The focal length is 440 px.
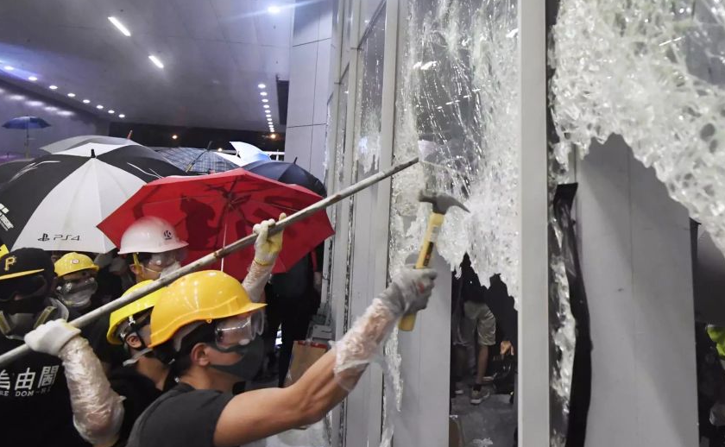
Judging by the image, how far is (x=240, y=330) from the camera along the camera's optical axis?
1.28 m

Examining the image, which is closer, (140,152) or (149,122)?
(140,152)

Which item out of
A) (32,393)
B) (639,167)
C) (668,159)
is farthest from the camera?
(32,393)

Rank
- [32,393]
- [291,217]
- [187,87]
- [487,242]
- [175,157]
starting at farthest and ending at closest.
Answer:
[187,87], [175,157], [32,393], [291,217], [487,242]

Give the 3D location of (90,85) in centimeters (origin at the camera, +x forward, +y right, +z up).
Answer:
(1039, -638, 323)

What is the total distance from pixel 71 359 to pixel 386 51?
1.52 meters

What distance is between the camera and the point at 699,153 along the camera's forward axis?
497 mm

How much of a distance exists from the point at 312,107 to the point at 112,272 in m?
3.67

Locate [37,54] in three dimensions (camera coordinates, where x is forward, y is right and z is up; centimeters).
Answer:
(861, -630, 328)

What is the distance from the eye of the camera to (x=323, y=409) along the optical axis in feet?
3.20

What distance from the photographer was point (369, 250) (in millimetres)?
2303

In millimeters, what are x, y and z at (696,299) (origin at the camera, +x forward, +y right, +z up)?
(1109, 857, -195)

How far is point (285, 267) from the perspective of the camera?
242 centimetres

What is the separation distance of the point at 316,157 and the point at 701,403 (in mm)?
4870

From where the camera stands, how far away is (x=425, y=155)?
55.0 inches

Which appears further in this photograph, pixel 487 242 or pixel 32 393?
pixel 32 393

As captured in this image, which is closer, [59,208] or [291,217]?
[291,217]

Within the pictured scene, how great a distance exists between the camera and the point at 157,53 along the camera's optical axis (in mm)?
8085

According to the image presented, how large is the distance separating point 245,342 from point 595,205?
1.00m

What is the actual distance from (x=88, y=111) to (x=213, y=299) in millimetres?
14495

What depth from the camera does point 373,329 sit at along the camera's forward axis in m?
0.94

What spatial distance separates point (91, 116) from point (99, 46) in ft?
21.3

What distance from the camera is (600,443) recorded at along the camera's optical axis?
2.17 feet
